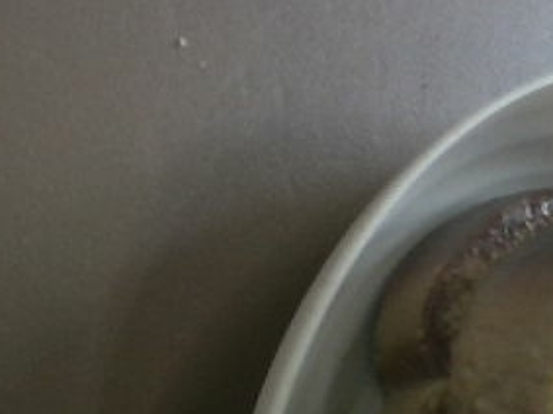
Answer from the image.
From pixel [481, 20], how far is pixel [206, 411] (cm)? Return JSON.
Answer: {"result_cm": 10.5}
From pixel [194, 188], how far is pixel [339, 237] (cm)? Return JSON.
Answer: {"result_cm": 3.2}
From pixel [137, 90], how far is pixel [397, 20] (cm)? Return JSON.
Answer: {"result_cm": 6.1}
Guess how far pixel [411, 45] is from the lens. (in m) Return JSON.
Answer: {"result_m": 0.193}
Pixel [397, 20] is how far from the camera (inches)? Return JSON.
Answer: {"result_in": 7.6}
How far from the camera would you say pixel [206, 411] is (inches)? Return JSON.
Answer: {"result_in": 6.2}
